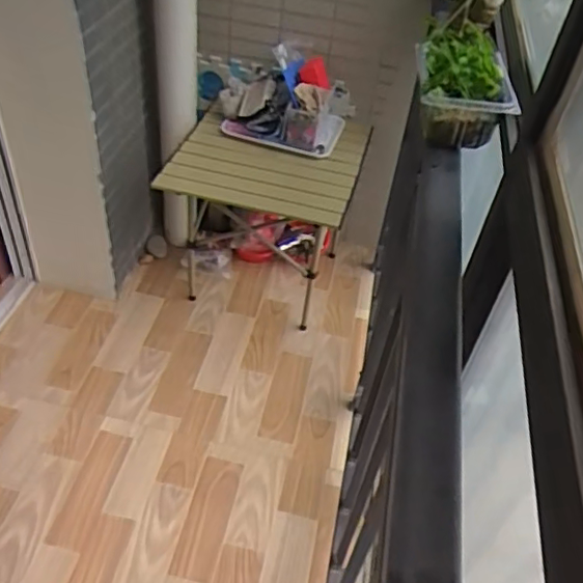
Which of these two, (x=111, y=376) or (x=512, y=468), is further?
(x=111, y=376)

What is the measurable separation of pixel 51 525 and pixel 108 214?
32.44 inches

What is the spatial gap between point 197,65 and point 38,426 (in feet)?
3.595

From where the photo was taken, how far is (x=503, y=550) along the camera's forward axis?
1.047 meters

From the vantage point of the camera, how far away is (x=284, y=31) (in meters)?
1.603

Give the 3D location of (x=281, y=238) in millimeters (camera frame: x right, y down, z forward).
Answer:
(-32, -173, 1957)

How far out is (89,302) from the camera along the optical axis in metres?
1.857

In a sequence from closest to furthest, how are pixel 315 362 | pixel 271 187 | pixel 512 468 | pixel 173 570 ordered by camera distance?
pixel 512 468, pixel 173 570, pixel 271 187, pixel 315 362

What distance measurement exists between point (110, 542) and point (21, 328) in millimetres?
692

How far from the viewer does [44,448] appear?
1.522 metres

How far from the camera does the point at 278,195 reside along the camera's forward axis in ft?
5.164

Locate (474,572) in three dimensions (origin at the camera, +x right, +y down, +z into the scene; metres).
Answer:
(0.320, 0.491, 1.055)

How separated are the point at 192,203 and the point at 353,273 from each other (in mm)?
665

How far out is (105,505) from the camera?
142.6 centimetres

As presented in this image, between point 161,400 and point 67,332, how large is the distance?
36.7cm

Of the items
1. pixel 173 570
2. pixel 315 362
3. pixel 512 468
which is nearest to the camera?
pixel 512 468

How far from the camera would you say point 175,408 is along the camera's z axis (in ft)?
5.323

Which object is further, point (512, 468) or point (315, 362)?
point (315, 362)

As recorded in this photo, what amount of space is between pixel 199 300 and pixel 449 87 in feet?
3.979

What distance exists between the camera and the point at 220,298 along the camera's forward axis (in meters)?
1.960

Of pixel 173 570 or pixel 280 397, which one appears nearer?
pixel 173 570

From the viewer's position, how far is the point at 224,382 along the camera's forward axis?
170.8cm

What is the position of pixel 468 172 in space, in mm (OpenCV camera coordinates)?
(291, -195, 992)
